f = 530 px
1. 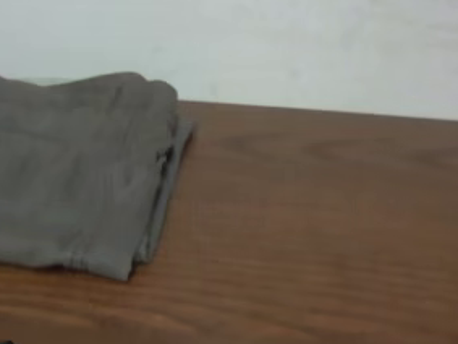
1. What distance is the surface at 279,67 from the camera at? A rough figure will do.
23 inches.
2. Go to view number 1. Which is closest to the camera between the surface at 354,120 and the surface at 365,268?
The surface at 365,268.
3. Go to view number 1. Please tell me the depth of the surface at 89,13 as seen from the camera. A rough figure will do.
22 inches.
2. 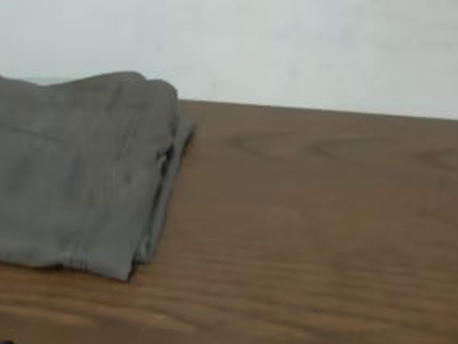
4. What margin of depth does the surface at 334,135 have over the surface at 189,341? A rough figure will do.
10 inches.
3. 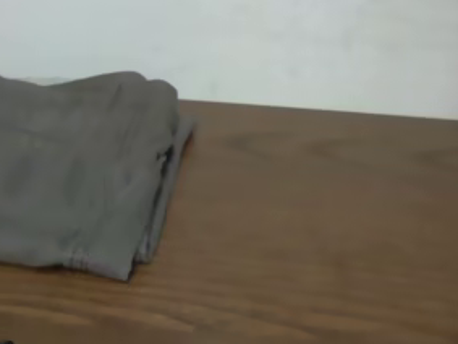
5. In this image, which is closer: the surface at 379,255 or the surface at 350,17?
The surface at 379,255.
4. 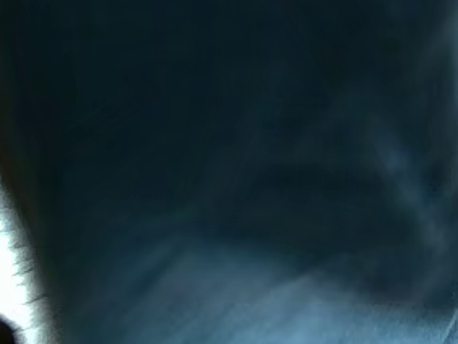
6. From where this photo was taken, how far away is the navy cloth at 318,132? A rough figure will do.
5 inches.
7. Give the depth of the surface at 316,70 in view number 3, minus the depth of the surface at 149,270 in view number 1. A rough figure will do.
8 inches.
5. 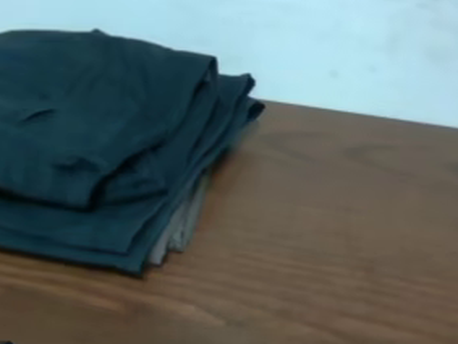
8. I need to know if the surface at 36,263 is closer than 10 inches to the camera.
Nope.
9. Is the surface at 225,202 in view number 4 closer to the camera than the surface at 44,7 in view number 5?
Yep.
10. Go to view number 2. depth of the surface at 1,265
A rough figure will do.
14 inches.
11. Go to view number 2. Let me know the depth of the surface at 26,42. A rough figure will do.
23 inches.
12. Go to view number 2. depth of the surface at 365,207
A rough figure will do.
17 inches.
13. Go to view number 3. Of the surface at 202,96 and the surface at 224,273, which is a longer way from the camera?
The surface at 202,96.
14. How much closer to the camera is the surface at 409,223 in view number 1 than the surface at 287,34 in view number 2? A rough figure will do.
6 inches.
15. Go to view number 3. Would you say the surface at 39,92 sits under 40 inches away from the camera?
Yep.
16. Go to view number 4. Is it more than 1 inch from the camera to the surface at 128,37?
Yep.
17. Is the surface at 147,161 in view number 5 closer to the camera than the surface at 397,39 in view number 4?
Nope.
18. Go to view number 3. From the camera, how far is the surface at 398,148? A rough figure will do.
21 inches.
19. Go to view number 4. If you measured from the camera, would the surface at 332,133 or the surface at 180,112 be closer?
The surface at 180,112.
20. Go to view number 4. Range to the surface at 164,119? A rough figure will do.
4 inches.
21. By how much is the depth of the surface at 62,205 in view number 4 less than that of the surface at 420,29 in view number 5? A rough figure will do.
18 inches.
